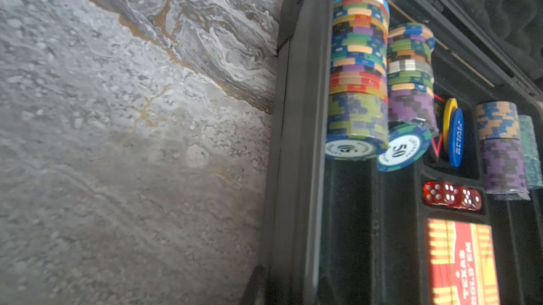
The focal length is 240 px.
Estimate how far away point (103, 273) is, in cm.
8.6
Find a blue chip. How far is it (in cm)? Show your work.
Position in the image: (457, 129)
Endpoints: (455, 166), (456, 108)
Apparent span = sqrt((456 - 455)^2 + (166 - 108)^2) = 58 px
Real span ≈ 4.3 cm
Depth = focal length * real span / apparent span = 240 * 4.3 / 58 = 17.8 cm
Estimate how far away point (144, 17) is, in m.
0.108
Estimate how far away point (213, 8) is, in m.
0.127
